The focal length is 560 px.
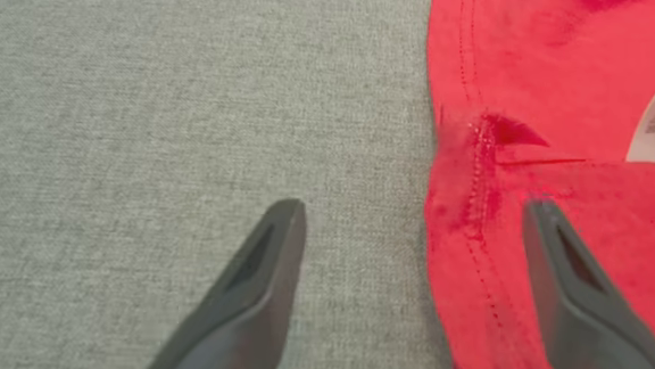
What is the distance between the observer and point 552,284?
8.1 cm

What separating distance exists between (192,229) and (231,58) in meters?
0.074

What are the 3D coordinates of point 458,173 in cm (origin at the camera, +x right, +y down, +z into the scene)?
(3.6, -0.3, 14.8)

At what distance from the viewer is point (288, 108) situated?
18.1 cm

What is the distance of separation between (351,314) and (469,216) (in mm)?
39

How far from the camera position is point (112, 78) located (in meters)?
0.192

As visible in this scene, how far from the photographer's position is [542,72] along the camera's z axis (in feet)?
0.619

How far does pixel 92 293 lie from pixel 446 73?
0.126m

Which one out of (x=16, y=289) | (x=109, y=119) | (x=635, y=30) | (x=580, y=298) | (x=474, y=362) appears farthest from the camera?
(x=635, y=30)

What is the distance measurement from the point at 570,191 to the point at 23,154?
156mm

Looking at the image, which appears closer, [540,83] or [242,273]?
[242,273]

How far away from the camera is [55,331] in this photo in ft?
0.438

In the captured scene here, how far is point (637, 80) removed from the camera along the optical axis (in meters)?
0.187

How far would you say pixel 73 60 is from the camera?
0.199m

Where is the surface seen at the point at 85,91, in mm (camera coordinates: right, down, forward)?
(-77, -30, 188)

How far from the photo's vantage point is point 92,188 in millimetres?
161

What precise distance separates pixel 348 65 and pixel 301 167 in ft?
0.170

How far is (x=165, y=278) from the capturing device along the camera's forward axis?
14.2 centimetres

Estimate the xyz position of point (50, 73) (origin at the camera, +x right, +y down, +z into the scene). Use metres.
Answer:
(-0.091, -0.037, 0.195)

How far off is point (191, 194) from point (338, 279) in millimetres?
49

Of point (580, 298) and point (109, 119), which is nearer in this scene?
point (580, 298)

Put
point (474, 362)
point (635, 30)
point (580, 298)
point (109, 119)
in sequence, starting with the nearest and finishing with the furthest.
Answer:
1. point (580, 298)
2. point (474, 362)
3. point (109, 119)
4. point (635, 30)

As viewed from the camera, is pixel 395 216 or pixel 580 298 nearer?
pixel 580 298
